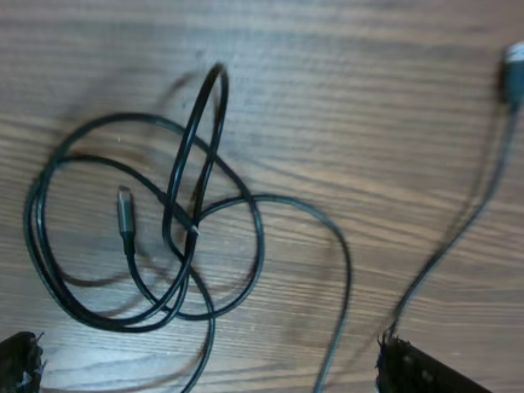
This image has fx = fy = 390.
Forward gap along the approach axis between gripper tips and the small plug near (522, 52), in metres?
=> About 0.232 m.
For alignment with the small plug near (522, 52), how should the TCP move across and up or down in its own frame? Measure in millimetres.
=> 220 mm right, 56 mm up.
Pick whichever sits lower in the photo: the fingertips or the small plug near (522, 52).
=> The fingertips.
